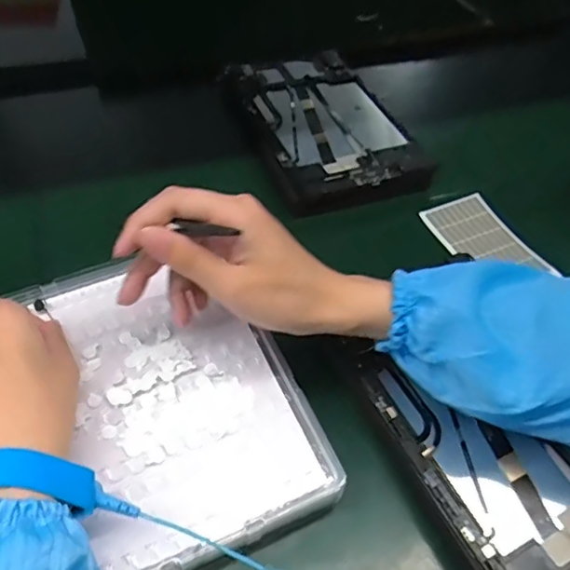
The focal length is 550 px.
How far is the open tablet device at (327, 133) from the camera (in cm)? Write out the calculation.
Opposite edges: (222, 76), (428, 186)
Actual span: about 25.0 cm
Apparent span = sqrt((428 - 222)^2 + (186 - 76)^2) = 234 px
Depth = focal length * actual span / apparent span = 550 * 25.0 / 234 = 58.8 cm
